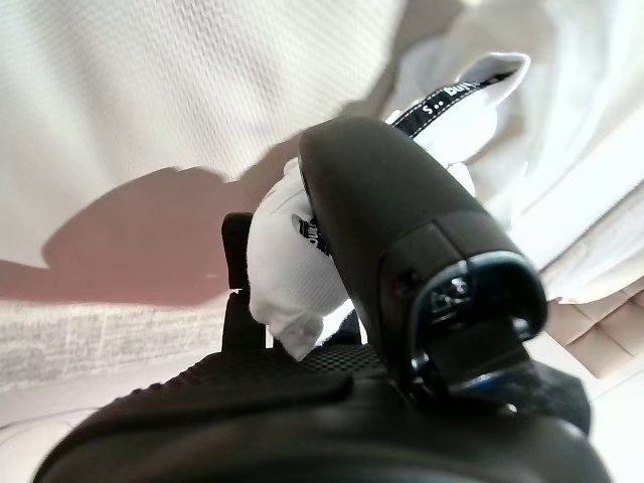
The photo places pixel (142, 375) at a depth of 1.27 metres.
